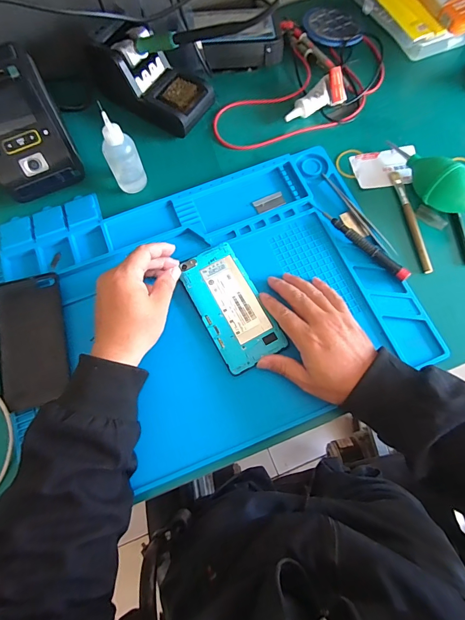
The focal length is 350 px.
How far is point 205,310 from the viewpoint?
1.269 feet

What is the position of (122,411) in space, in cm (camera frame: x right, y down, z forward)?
(-9.8, 9.0, 31.0)

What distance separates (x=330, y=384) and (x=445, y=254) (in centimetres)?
22.1

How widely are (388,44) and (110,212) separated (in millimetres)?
457

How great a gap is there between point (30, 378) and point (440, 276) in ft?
1.525

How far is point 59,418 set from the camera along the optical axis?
0.288 metres

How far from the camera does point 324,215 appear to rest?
42.0 cm

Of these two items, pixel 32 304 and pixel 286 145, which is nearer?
pixel 32 304

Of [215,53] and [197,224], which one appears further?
[215,53]

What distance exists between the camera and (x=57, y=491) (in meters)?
0.271

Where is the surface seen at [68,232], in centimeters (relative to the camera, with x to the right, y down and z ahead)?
(-19.7, -9.4, 42.0)

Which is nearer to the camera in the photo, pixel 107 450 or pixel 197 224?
pixel 107 450

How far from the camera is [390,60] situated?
0.501 meters

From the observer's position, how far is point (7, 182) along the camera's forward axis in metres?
0.395

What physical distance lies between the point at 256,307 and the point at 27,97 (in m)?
0.334

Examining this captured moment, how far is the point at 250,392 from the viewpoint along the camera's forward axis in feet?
1.196

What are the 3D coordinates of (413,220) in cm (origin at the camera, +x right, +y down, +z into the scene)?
(21.6, -10.7, 41.7)

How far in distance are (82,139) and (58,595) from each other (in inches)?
19.45

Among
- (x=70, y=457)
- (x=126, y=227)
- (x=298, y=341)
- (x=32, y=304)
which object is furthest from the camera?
(x=126, y=227)

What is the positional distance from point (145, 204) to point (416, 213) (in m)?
0.335

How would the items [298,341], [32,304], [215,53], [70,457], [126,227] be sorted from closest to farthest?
[70,457] → [298,341] → [32,304] → [126,227] → [215,53]

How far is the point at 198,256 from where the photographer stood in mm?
402

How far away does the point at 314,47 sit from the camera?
1.647ft
